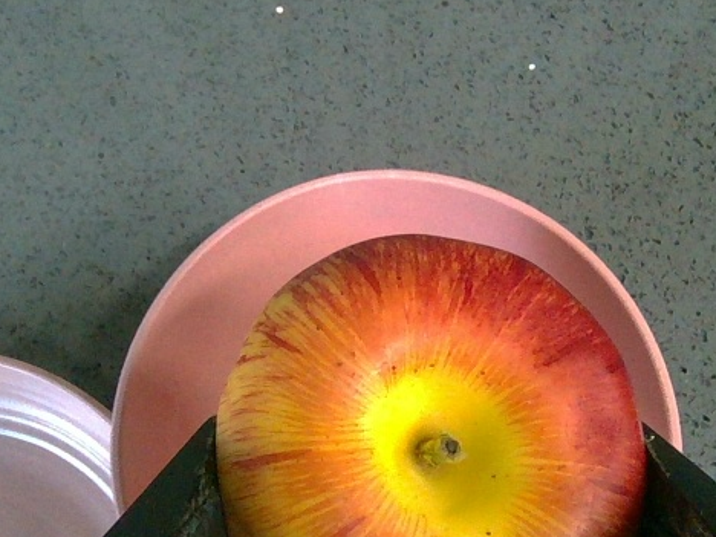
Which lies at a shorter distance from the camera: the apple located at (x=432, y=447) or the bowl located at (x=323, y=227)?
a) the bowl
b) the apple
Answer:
b) the apple
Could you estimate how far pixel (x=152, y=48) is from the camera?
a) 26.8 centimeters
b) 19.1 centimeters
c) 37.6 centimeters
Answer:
a) 26.8 centimeters
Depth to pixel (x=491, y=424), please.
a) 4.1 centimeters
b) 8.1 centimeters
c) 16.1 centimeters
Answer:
b) 8.1 centimeters
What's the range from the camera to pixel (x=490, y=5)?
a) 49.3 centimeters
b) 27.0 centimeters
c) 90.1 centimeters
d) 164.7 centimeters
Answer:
b) 27.0 centimeters
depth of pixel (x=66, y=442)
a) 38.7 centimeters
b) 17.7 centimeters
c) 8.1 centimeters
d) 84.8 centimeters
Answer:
b) 17.7 centimeters
